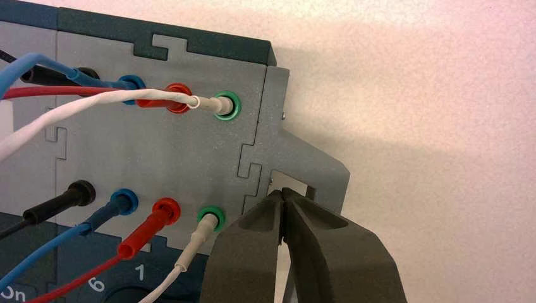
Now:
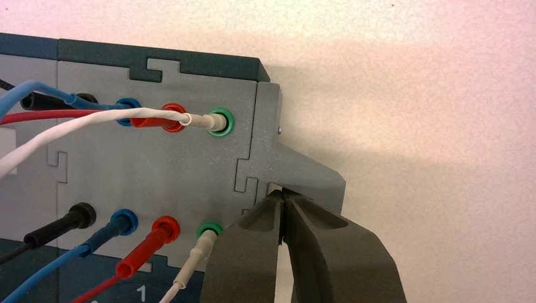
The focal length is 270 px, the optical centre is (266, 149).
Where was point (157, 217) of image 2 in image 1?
[158, 198]
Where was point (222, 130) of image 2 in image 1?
[228, 114]
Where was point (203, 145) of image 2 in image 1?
[207, 126]
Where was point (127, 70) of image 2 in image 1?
[132, 45]
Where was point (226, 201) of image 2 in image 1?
[229, 183]
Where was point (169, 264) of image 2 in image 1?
[168, 245]
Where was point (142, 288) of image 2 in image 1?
[141, 267]
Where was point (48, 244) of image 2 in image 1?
[47, 220]
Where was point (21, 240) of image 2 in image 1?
[20, 214]
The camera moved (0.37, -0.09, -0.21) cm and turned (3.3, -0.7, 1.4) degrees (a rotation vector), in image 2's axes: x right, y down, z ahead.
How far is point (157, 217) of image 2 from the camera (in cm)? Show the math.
Match in image 1: (158, 198)
Lens distortion: small
Without the rotation = (158, 198) rotated by (-3.3, 0.7, -1.4) degrees = (162, 217)
Parallax in x = 162 - 157 = 5 px, too small to triangulate
Depth ≈ 13.1 cm
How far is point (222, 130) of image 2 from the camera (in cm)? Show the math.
Match in image 1: (228, 114)
Lens distortion: small
Without the rotation = (228, 114) rotated by (-3.3, 0.7, -1.4) degrees = (231, 131)
Parallax in x = 231 - 222 = 9 px, too small to triangulate
Depth ≈ 11.9 cm
